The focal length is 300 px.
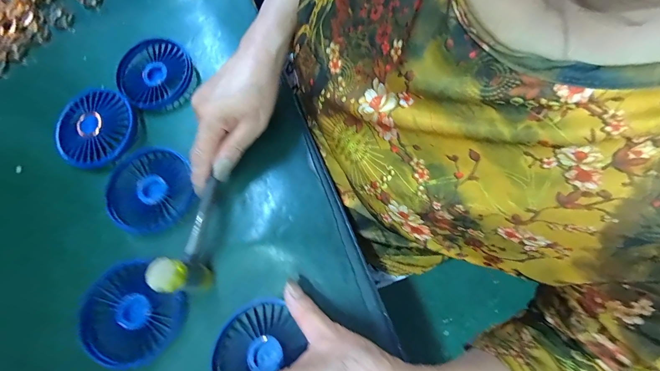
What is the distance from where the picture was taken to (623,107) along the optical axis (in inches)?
5.21

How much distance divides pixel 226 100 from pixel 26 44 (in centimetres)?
31.2

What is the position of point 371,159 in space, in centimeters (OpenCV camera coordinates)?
(3.4, -2.1, 24.7)

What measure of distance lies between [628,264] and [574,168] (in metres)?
0.067

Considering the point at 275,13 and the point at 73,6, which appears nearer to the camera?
the point at 275,13

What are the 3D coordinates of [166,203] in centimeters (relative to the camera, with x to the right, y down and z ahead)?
(-16.4, 1.8, 30.3)

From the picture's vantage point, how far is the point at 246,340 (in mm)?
263

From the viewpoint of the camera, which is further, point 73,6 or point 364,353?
point 73,6

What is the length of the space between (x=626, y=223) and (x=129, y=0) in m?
0.567

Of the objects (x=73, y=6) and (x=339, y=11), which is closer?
(x=339, y=11)

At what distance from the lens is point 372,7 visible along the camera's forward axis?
0.658 feet

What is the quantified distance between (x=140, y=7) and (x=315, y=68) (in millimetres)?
330

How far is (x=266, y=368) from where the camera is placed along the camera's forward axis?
24.8 centimetres

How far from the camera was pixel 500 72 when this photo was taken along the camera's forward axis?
0.155 m

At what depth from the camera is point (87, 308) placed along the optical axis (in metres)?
0.262

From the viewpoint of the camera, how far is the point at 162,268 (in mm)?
235

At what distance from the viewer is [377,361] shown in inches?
8.17

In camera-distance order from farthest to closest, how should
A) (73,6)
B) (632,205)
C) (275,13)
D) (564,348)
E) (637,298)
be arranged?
(73,6) → (275,13) → (564,348) → (637,298) → (632,205)

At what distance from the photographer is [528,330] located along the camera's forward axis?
0.819ft

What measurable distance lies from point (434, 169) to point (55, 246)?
35.9 cm

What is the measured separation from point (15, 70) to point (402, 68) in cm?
45.9

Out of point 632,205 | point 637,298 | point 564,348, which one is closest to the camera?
point 632,205

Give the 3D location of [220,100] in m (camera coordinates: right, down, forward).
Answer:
(-0.095, -0.074, 0.263)
